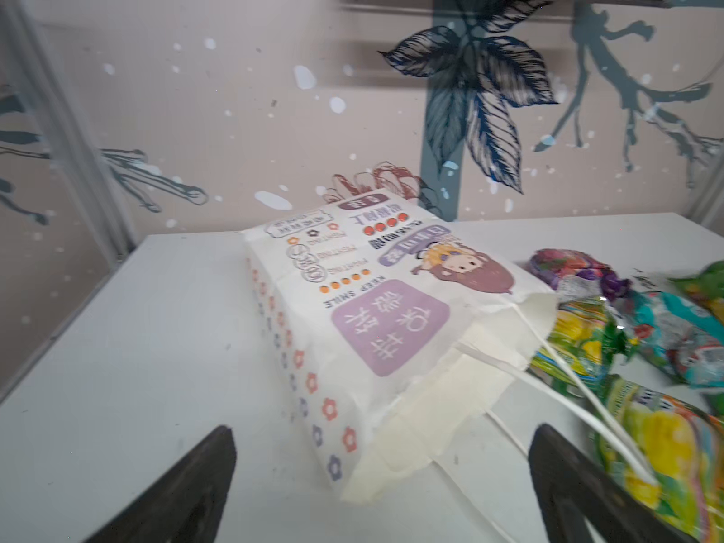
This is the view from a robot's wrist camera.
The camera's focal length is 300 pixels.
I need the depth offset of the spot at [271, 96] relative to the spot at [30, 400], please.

16.4 cm

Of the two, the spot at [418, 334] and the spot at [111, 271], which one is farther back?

the spot at [111, 271]

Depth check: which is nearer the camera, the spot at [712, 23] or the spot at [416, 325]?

the spot at [416, 325]

